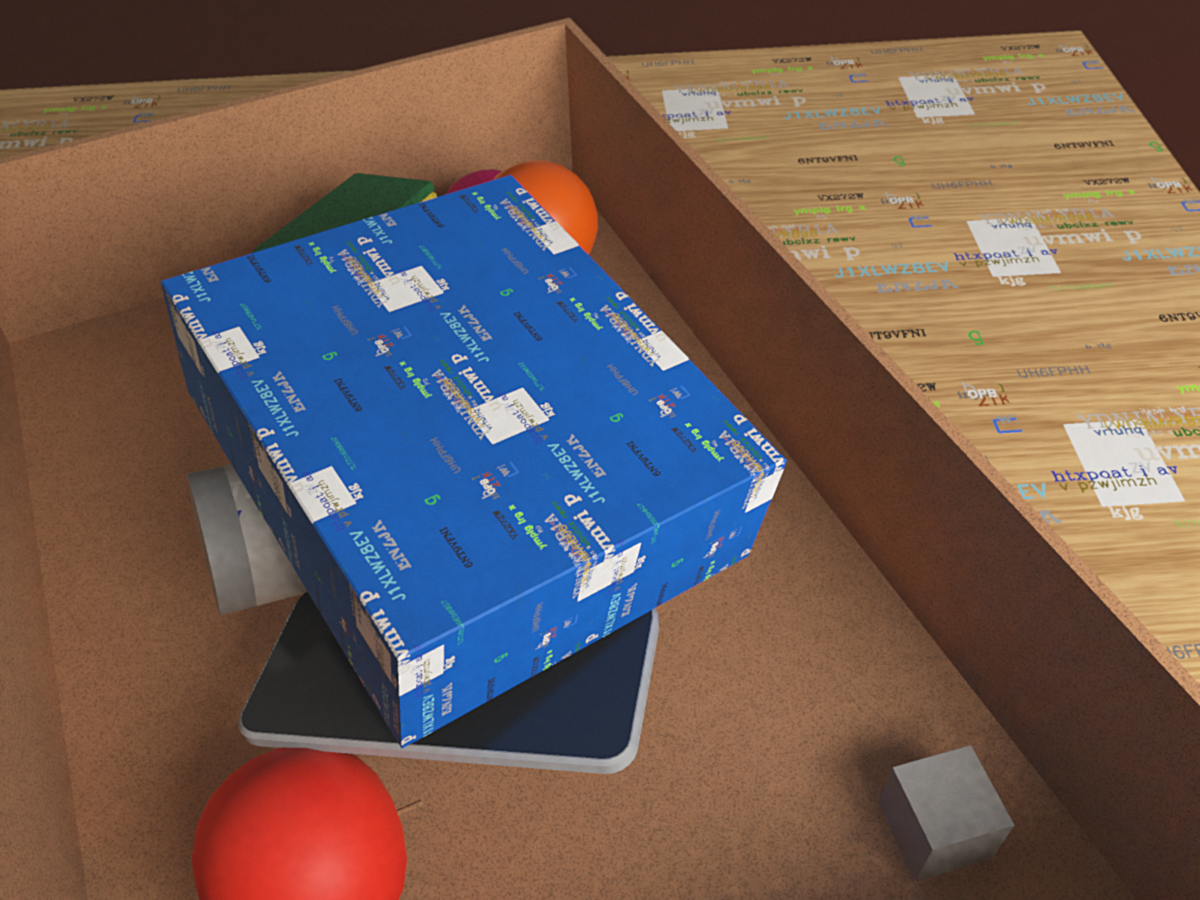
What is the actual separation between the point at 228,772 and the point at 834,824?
0.879ft

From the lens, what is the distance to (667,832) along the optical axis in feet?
1.495

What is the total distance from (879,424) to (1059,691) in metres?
0.137

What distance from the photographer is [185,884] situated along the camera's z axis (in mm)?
446

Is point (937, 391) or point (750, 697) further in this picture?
point (937, 391)

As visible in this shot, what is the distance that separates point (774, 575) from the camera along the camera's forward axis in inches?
21.31

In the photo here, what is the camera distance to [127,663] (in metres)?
0.517

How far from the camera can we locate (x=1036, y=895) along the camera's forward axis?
1.427ft

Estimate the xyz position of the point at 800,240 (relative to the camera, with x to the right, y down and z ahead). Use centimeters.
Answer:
(13.6, -14.2, 72.5)

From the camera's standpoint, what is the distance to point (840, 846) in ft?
1.476

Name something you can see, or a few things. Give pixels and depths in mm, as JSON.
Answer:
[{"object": "block", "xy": [944, 813], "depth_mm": 423}]

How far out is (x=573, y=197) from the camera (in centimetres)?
56.9

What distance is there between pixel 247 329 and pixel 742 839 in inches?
11.46

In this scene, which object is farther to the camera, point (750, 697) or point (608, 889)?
point (750, 697)

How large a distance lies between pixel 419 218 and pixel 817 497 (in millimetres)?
257

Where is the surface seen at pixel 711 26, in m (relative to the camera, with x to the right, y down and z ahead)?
(0.265, -1.006, 2.539)

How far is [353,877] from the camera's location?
0.381 metres

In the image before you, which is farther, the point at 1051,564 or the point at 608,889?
the point at 608,889
